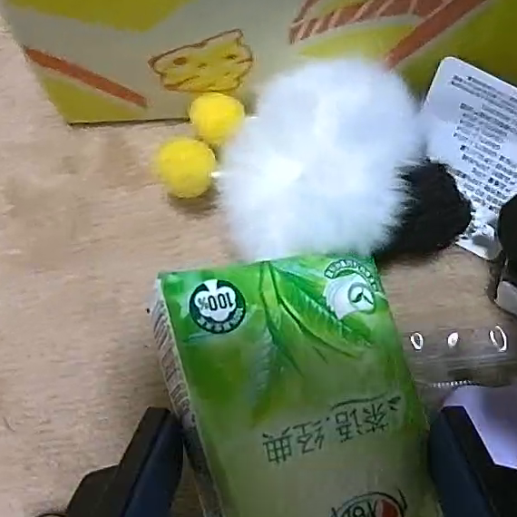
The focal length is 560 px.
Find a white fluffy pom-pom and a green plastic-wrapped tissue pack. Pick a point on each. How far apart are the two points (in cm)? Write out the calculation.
White fluffy pom-pom: at (311, 169), depth ≈ 12.3 cm
Green plastic-wrapped tissue pack: at (291, 390), depth ≈ 11.2 cm
Offset in the image plane ≈ 4.7 cm
Depth offset = 12.3 − 11.2 = 1.1 cm
Total distance = √(offset in the image plane² + depth offset²) = √(4.7² + 1.1²) = 4.8 cm
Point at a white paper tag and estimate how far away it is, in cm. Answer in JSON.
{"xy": [492, 132], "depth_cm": 14.7}
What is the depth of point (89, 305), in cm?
14.6
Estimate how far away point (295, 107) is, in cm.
12.5
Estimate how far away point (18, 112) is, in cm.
16.0
